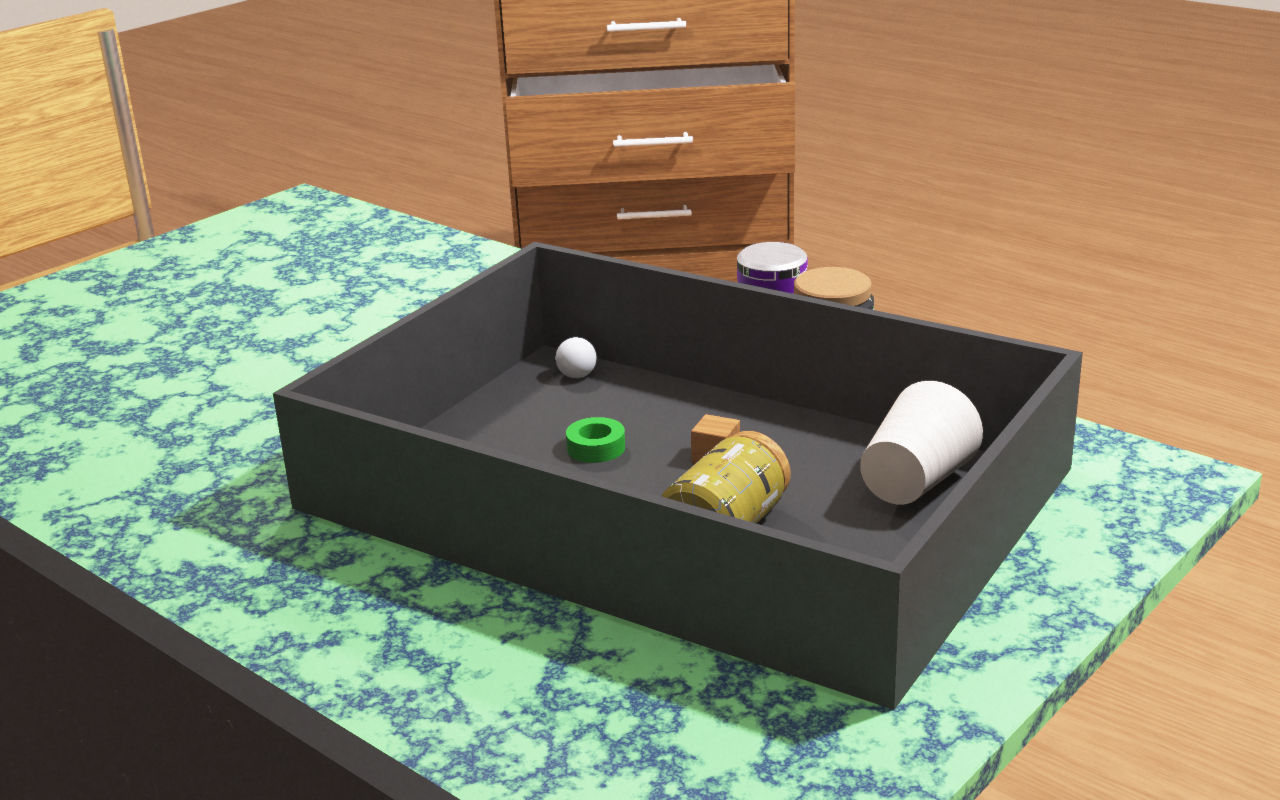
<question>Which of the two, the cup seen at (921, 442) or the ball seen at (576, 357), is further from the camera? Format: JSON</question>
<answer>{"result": "ball"}</answer>
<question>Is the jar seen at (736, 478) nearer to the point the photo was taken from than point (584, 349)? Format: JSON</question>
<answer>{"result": true}</answer>
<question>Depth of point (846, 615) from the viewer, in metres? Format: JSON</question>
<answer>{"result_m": 1.14}</answer>
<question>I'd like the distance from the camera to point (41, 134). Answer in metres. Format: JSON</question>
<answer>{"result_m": 2.48}</answer>
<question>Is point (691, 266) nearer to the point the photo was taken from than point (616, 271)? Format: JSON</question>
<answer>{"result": false}</answer>
